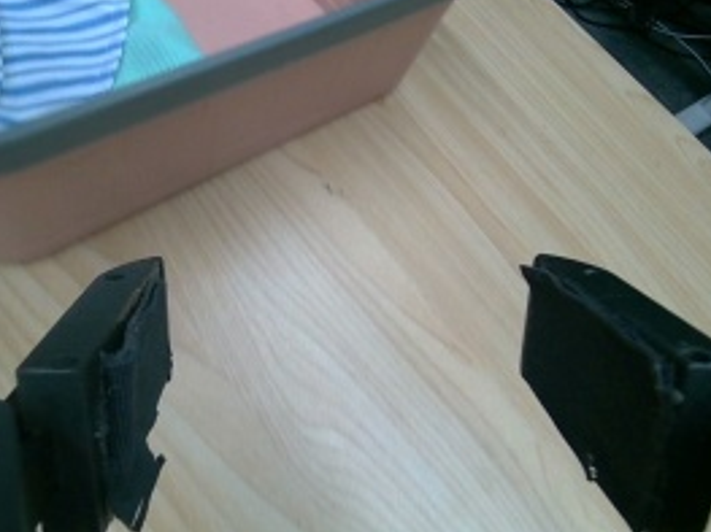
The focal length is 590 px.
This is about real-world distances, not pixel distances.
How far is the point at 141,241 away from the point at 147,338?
0.176m

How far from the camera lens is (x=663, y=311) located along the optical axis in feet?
0.260

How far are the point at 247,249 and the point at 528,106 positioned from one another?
20.5 cm

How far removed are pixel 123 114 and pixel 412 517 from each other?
18.0 cm

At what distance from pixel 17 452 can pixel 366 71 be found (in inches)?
9.88

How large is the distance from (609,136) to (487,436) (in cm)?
21.7

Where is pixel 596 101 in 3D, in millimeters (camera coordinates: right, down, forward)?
(152, -105, 387)

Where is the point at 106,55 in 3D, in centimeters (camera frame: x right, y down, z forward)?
(-11.0, -9.4, 24.9)

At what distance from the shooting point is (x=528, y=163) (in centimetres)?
34.1

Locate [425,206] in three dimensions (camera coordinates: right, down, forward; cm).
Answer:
(3.5, -3.0, 30.3)

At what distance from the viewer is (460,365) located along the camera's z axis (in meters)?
0.269

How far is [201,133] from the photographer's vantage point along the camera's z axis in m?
0.221

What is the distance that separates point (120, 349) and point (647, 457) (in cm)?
6.4

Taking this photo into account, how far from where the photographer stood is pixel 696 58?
162.1 centimetres

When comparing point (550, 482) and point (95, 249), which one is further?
point (550, 482)

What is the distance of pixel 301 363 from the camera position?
0.801 ft

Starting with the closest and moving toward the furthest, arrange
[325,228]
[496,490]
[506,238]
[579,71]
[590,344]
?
[590,344]
[496,490]
[325,228]
[506,238]
[579,71]

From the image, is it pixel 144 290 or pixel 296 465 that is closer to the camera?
pixel 144 290

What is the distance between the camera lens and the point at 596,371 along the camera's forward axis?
0.265 feet

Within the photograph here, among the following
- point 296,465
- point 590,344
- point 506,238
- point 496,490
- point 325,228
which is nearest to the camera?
point 590,344

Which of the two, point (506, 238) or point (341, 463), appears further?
point (506, 238)

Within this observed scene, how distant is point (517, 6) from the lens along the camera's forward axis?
40.7cm

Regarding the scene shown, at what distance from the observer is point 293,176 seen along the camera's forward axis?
285mm
